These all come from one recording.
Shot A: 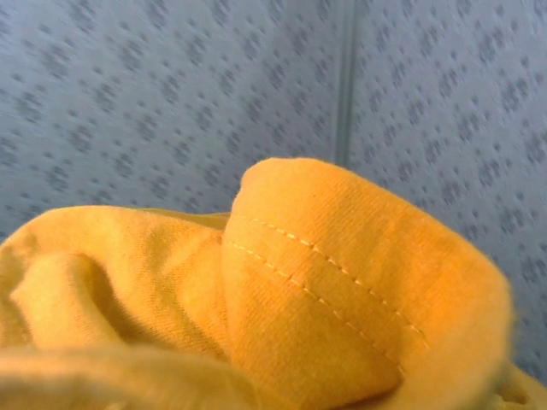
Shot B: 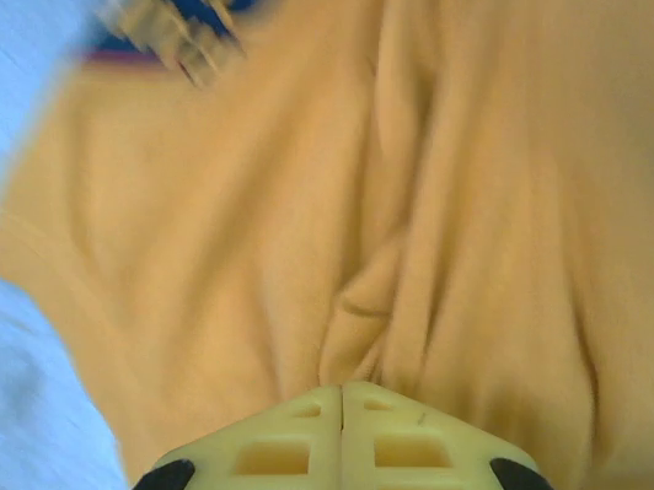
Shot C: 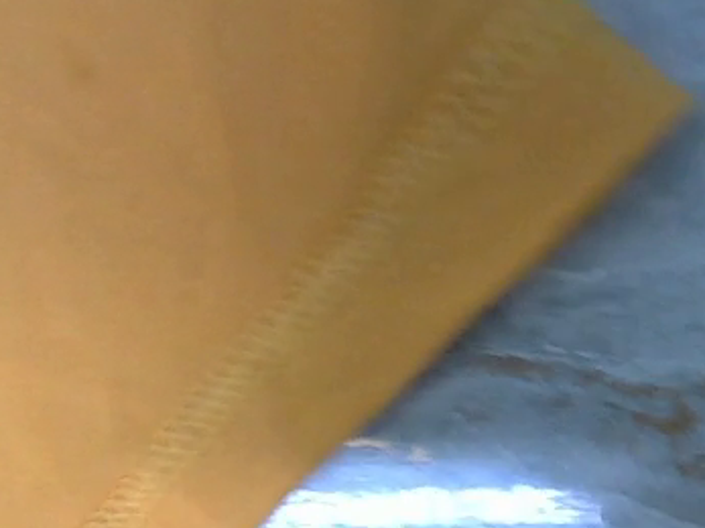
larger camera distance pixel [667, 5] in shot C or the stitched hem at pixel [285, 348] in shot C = stitched hem at pixel [285, 348] in shot C
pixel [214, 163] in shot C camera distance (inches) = 4.5
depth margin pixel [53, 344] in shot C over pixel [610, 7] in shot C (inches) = 1.4
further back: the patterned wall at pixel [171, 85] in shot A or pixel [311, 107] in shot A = pixel [311, 107] in shot A
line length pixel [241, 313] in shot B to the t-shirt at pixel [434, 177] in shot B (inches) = 2.9
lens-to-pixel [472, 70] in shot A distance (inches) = 21.5
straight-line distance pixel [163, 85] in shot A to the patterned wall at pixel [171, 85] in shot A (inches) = 0.6
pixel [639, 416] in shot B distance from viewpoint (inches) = 4.3
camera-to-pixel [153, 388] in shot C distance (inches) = 5.0
